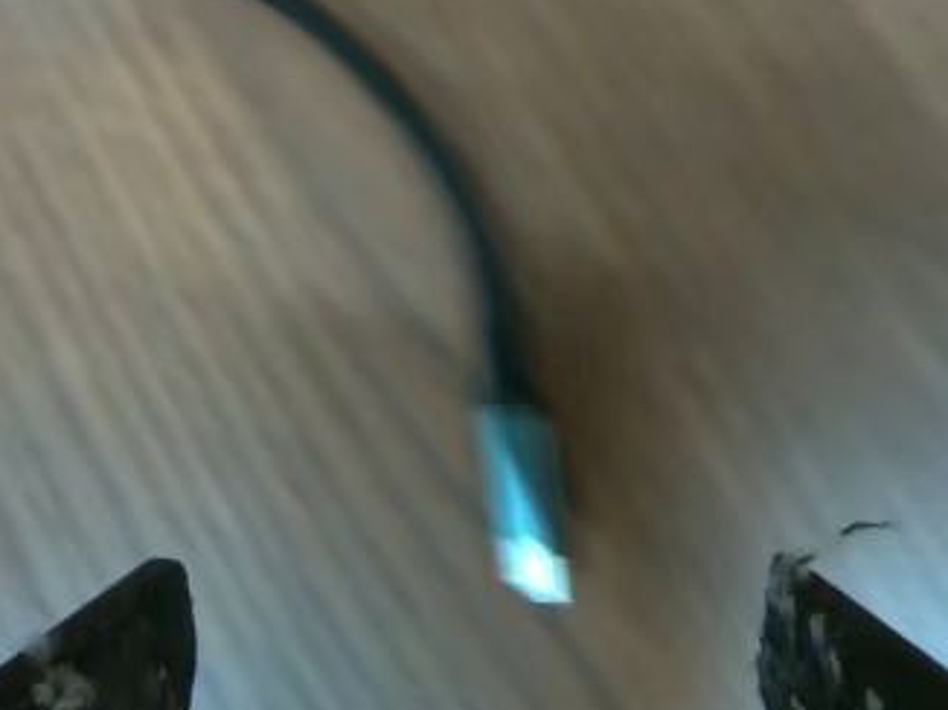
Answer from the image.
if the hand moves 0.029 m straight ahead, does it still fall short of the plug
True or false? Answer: true
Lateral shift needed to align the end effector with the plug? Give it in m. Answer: right: 0.006 m
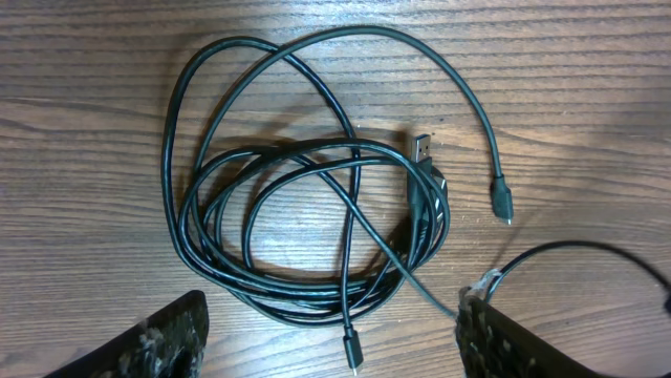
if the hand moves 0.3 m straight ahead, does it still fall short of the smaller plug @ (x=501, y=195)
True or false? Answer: false
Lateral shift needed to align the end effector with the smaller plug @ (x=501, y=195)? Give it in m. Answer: right: 0.110 m
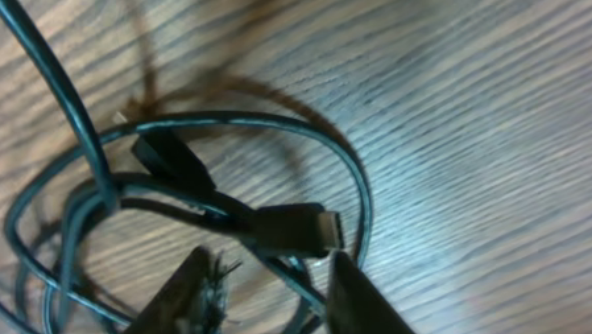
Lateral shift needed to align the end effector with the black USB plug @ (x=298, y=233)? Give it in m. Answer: right: 0.004 m
